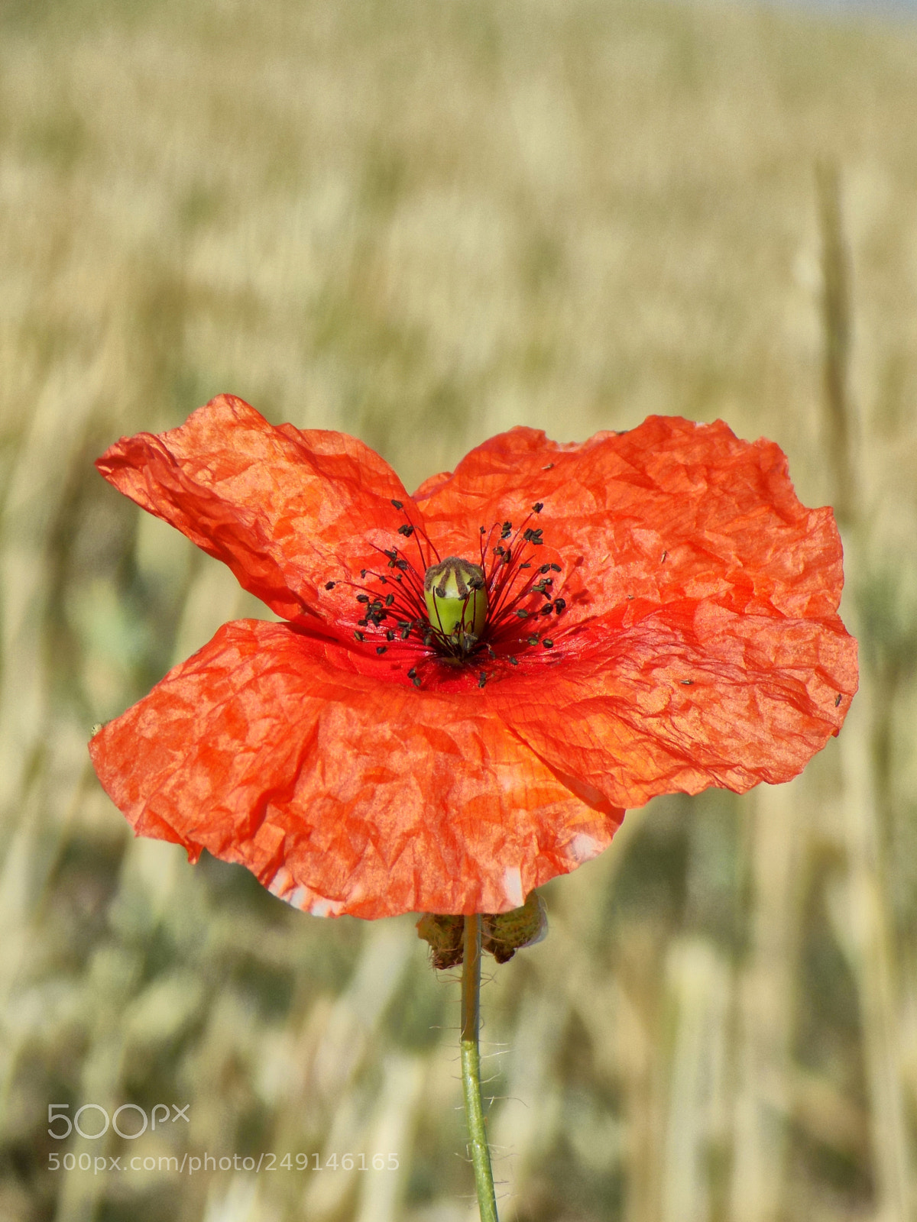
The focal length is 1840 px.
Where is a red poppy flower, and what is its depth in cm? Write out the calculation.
Location: (488, 696)
Endpoints: (91, 745), (837, 604)
Size in pixels = √((837 − 91)² + (745 − 604)²) = 759 px
Real size ≈ 6.8 cm
Depth = focal length × real size / size in pixels = 1840 × 6.8 / 759 = 16.5 cm
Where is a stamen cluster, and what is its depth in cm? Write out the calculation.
Location: (497, 580)
Endpoints: (325, 588), (553, 588)
Size in pixels = 553 − 325 = 228 px
Real size ≈ 2.3 cm
Depth = focal length × real size / size in pixels = 1840 × 2.3 / 228 = 18.6 cm
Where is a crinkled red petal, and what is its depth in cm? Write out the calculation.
Location: (344, 781)
Endpoints: (109, 722), (601, 847)
Size in pixels = √((601 − 109)² + (847 − 722)²) = 508 px
Real size ≈ 4.2 cm
Depth = focal length × real size / size in pixels = 1840 × 4.2 / 508 = 15.2 cm
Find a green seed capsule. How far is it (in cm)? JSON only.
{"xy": [456, 600], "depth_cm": 17.3}
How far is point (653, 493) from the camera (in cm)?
18.0
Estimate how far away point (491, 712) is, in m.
0.158
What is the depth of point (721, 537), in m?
0.173
